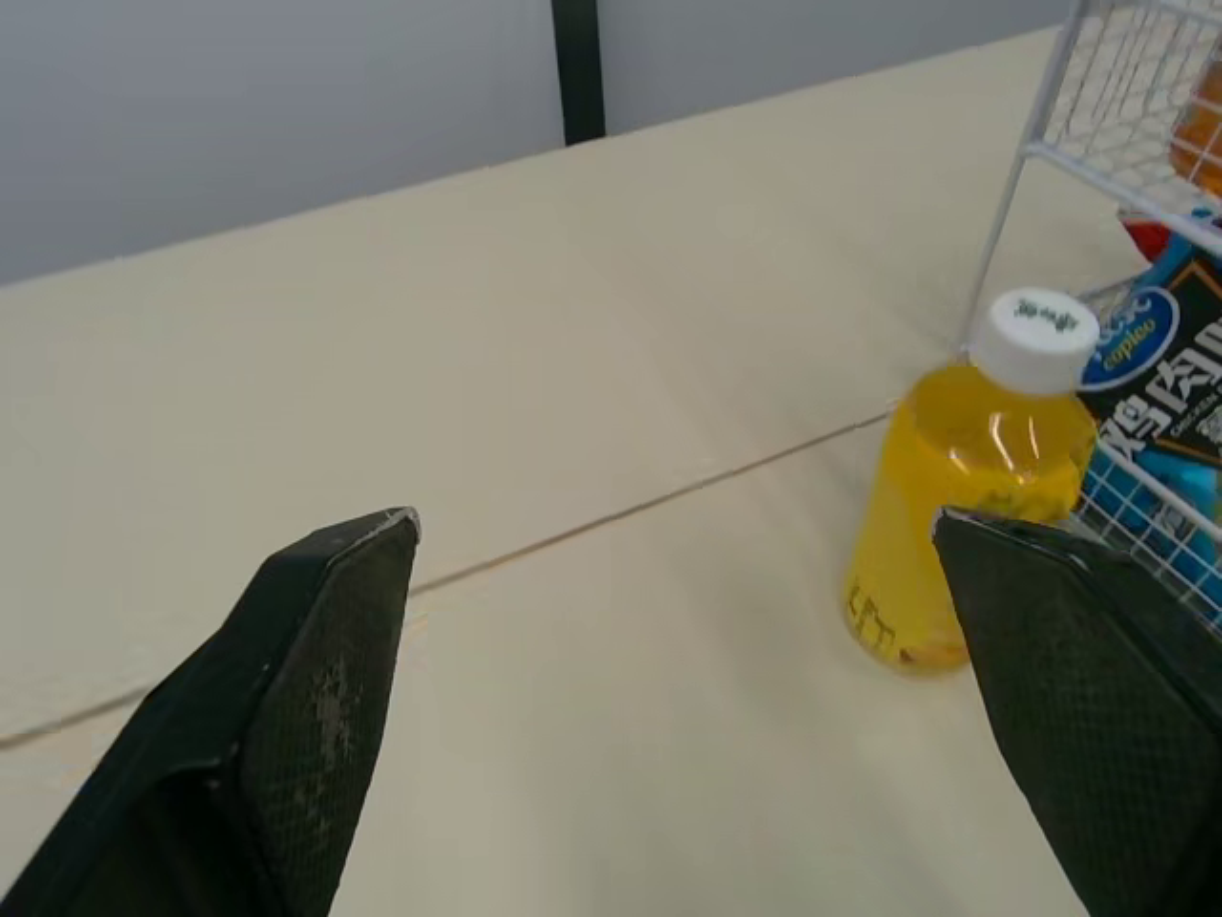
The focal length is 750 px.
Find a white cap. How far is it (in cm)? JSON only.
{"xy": [1033, 342], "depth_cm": 19.9}
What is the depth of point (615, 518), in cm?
36.2
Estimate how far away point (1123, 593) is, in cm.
7.0
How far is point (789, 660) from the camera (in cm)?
30.6
